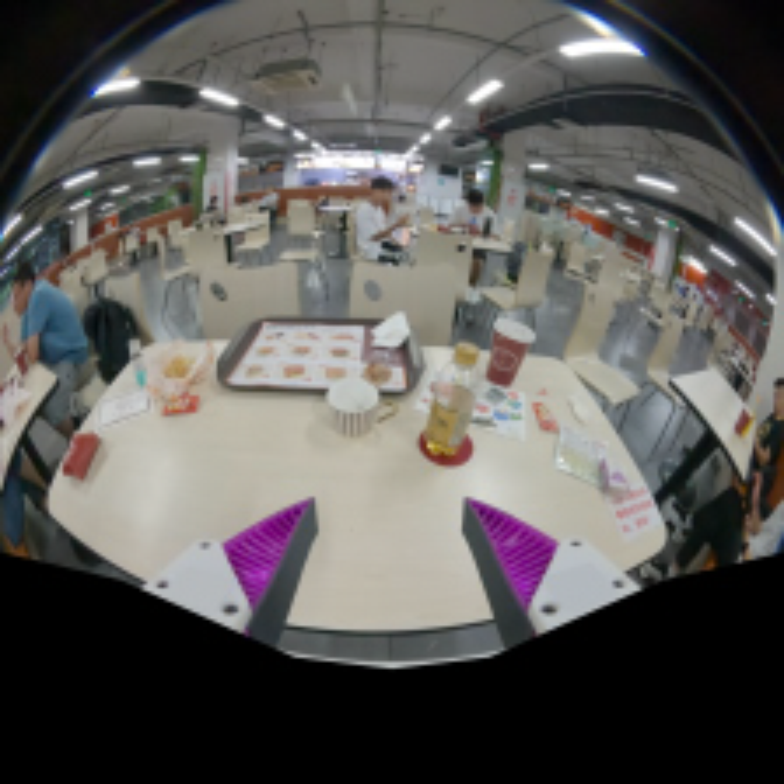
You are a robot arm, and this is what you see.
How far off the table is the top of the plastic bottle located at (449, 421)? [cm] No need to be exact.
17
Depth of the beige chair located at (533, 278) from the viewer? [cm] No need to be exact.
183
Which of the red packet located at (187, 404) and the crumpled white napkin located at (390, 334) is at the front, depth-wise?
red packet
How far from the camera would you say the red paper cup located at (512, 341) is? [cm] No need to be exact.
55
